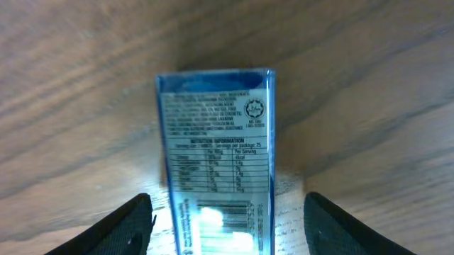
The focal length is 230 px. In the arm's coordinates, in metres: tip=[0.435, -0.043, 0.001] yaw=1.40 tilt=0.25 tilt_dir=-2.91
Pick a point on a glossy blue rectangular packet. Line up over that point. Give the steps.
Glossy blue rectangular packet: at (216, 156)
Where the gripper would land: (224, 210)
Gap right in the image ≈ -0.002 m
Gap up in the image ≈ 0.028 m
Image right, in the arm's axes = (cos(yaw), sin(yaw)) = (cos(1.40), sin(1.40)) = (0.170, 0.985)
Image up, in the arm's axes = (-sin(yaw), cos(yaw)) = (-0.985, 0.170)
Move = gap right × image right + gap up × image up = -0.002 × (0.170, 0.985) + 0.028 × (-0.985, 0.170) = (-0.028, 0.003) m
Target = tip + move = (0.435, -0.043) + (-0.028, 0.003) = (0.407, -0.040) m
Distance to move = √((-0.028)² + 0.003²) = 0.028 m
Lined up to begin with (within 0.02 m)? 0.028 ≥ 0.02, so no
